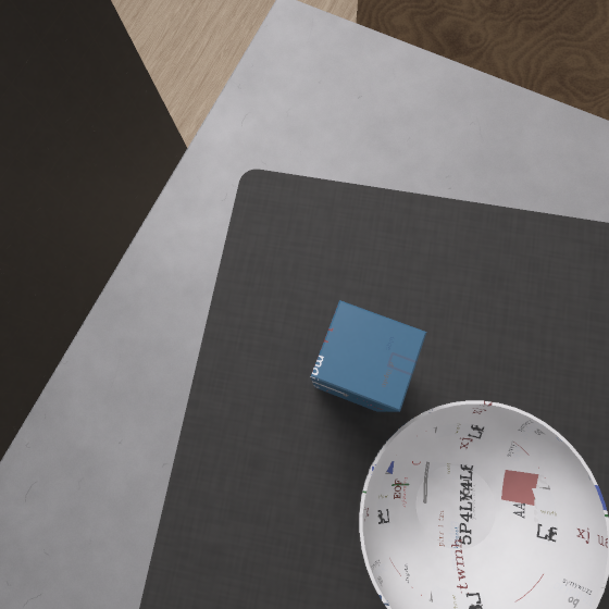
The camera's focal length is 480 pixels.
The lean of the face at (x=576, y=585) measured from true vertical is 18 deg.
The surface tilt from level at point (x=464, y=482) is 0 deg.
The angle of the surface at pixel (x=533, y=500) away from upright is 47 deg.
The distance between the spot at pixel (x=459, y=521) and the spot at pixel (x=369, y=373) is 5.7 in.
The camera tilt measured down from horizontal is 77 deg.
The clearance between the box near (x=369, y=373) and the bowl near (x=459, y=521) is 0.4 in.
